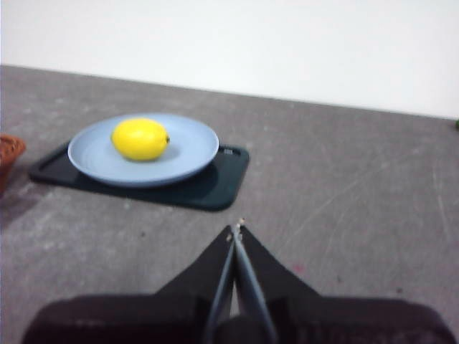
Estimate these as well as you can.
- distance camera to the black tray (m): 0.41
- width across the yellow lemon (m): 0.07
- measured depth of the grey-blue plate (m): 0.47
